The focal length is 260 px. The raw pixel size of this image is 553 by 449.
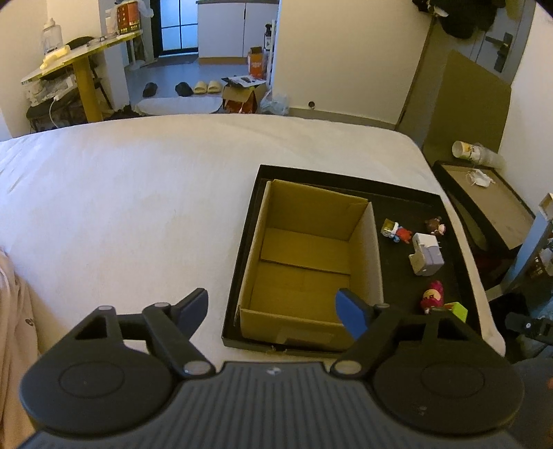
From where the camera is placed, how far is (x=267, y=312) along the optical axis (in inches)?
12.61

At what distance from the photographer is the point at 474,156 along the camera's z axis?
2.120ft

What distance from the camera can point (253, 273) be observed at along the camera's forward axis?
305mm

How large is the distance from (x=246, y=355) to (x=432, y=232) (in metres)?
0.392

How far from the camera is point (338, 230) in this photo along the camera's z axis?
0.390 m

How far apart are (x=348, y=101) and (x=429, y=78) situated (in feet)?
1.793

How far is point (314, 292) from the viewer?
34.3cm

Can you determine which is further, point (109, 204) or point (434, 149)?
point (434, 149)

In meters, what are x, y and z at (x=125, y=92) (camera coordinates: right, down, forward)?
(-1.059, -0.992, 1.412)

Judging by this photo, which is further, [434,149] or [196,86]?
[196,86]

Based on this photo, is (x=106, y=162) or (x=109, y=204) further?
(x=106, y=162)

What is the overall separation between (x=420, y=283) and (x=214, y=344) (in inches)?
13.06

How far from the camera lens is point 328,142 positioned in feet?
1.954

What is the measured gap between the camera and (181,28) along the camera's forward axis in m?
2.111

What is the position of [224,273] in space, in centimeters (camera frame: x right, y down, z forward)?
(-7.2, 6.0, 36.3)

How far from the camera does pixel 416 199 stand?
1.597ft

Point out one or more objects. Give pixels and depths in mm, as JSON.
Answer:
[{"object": "white bed", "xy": [138, 207], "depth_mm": 425}, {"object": "open cardboard box", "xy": [307, 262], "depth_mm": 370}]

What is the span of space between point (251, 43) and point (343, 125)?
2.059 meters
